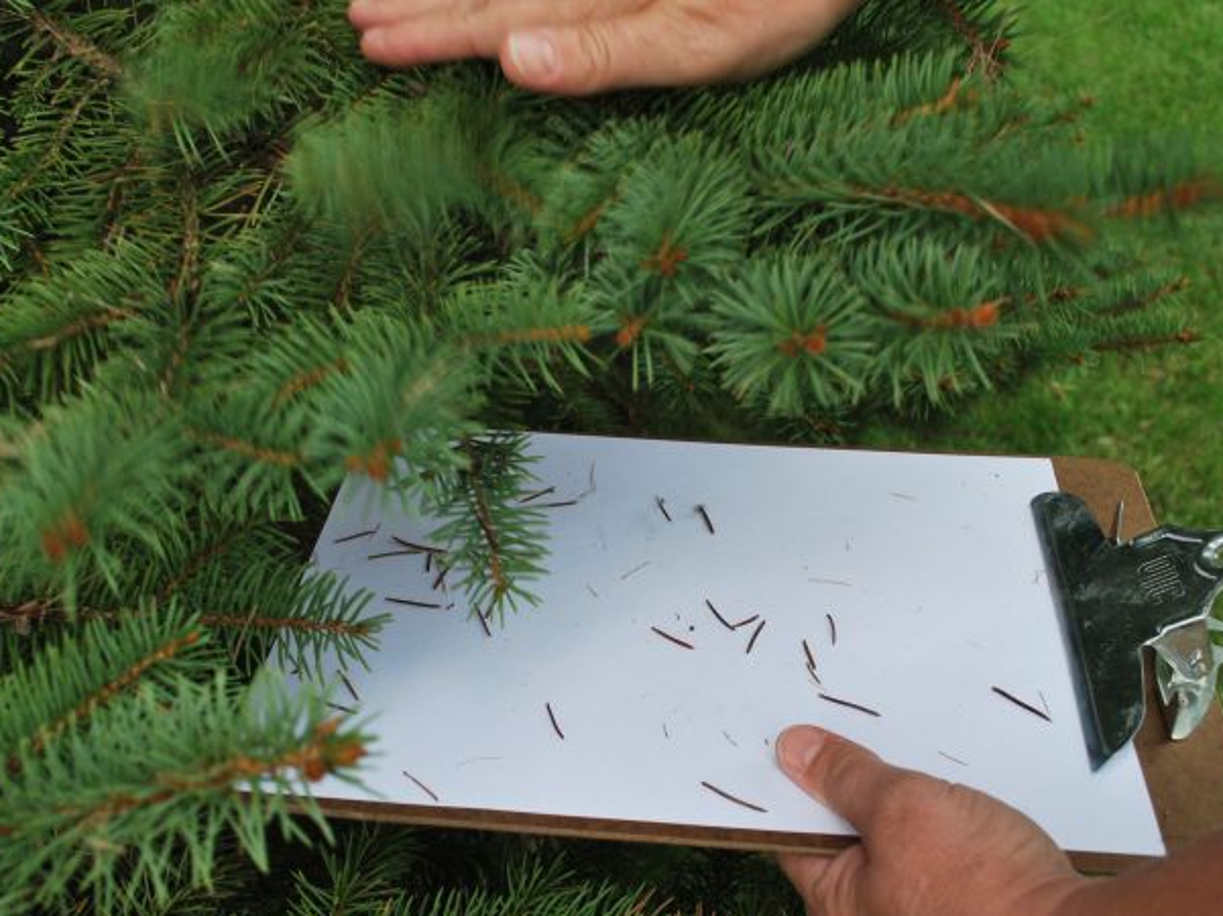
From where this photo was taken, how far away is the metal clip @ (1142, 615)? approximately 498 mm
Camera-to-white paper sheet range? approximately 486 mm
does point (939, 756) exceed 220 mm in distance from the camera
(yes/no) yes
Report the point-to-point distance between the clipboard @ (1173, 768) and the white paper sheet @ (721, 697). approximately 144 mm
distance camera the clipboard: approximately 493 mm
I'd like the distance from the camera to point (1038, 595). approximately 516 mm
